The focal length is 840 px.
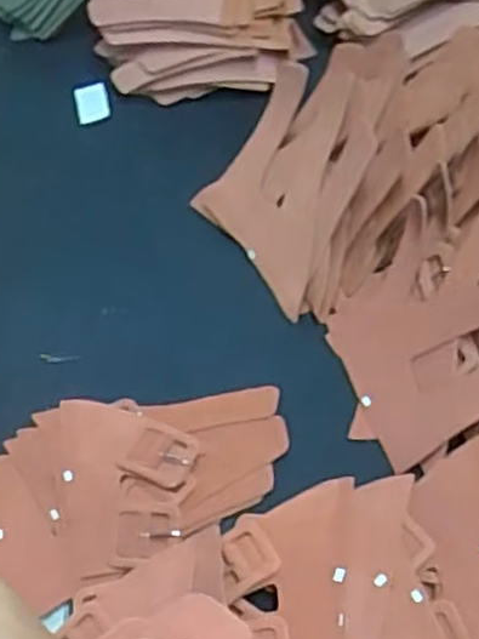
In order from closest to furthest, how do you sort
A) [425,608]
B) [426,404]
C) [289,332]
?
[425,608] < [426,404] < [289,332]

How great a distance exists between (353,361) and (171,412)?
15.0 centimetres

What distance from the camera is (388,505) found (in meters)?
0.572

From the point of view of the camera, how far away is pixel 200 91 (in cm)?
87.2

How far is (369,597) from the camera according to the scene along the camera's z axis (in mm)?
537

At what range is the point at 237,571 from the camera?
0.556 metres

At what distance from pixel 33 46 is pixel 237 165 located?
0.344 meters

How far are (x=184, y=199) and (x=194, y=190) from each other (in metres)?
0.012

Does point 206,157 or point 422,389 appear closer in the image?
point 422,389

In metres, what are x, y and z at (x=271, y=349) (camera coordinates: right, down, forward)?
(0.027, 0.027, 0.717)

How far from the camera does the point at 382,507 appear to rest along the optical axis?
0.571m

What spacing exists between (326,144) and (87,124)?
1.017 feet

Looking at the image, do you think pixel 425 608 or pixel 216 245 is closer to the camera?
pixel 425 608

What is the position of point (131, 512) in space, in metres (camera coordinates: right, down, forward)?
(-0.077, 0.138, 0.586)

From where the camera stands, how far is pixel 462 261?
617mm

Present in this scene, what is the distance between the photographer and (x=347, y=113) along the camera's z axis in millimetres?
676

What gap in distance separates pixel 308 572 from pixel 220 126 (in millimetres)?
472

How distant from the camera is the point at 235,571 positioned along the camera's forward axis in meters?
0.556

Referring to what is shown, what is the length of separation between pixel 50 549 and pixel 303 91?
410mm

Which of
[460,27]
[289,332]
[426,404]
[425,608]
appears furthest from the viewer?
[460,27]

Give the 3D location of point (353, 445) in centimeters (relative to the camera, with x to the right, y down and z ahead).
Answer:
(8.7, 9.7, 63.7)

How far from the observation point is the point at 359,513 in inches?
22.53
